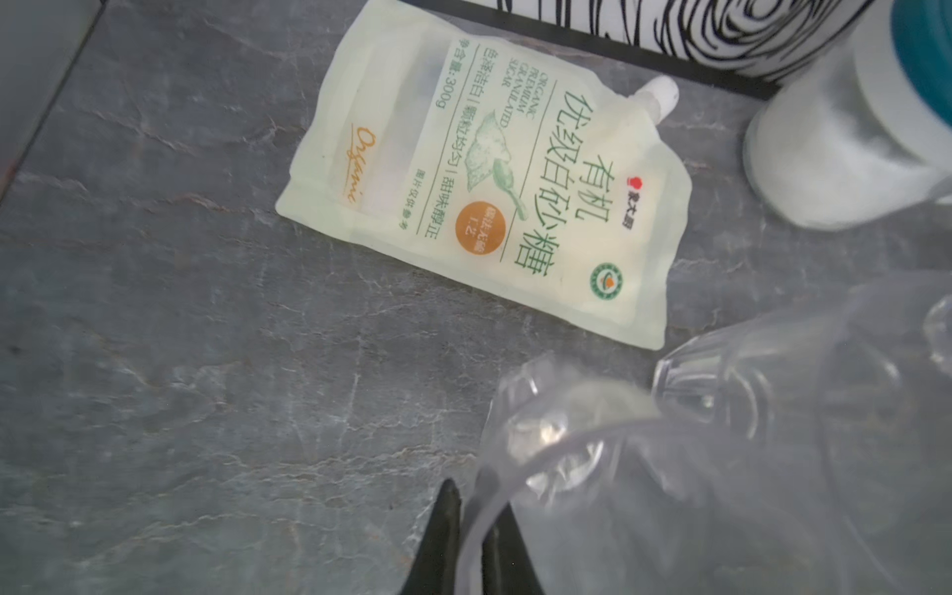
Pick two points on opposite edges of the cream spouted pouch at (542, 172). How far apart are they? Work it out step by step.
True size ~ 20.7 cm
Opposite edges: (320, 92), (684, 224)
Apparent size = sqrt((684 - 320)**2 + (224 - 92)**2) = 387 px
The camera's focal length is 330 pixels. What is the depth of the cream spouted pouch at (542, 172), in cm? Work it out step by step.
Depth = focal length * true size / apparent size = 330 * 20.7 / 387 = 17.7 cm
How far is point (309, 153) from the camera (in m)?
0.171
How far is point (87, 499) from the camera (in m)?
0.149
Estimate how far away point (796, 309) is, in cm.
18.4
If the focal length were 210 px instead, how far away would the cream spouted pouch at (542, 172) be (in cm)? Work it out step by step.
Depth = focal length * true size / apparent size = 210 * 20.7 / 387 = 11.2 cm
